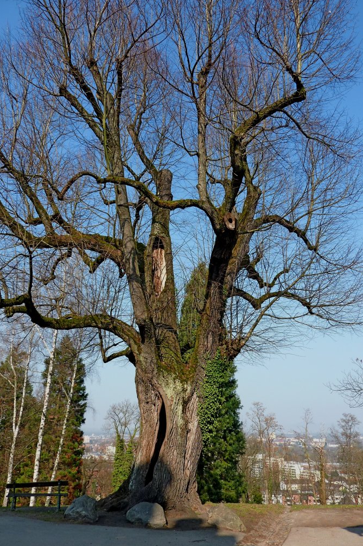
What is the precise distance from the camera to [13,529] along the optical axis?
7.05 m

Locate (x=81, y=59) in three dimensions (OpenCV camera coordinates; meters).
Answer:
(-2.32, -4.95, 9.94)

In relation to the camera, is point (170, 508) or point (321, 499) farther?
point (321, 499)

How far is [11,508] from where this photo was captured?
9.98 metres

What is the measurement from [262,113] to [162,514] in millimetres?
7699

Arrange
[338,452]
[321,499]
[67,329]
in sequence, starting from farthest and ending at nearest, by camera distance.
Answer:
[338,452]
[321,499]
[67,329]

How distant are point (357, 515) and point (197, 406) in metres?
3.93

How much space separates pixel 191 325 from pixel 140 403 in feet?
10.0

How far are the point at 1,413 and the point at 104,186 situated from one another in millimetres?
18304

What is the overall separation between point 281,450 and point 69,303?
31.4 meters

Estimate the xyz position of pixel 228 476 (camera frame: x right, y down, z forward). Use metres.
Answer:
(1.61, 7.01, 14.78)

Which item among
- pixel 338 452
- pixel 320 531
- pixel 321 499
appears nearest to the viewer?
pixel 320 531

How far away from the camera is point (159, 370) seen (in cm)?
947

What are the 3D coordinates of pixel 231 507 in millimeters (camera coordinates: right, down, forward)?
(1130, 5255, 9588)

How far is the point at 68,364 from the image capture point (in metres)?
16.6

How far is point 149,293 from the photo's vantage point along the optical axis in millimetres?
10576

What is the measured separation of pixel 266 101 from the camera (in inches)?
320

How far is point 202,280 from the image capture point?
39.3 ft

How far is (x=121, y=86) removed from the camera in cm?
1063

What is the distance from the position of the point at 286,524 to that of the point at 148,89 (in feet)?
35.6

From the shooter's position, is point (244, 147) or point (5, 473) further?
point (5, 473)

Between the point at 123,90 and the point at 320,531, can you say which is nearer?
the point at 320,531

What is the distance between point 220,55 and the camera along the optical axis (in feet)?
29.7
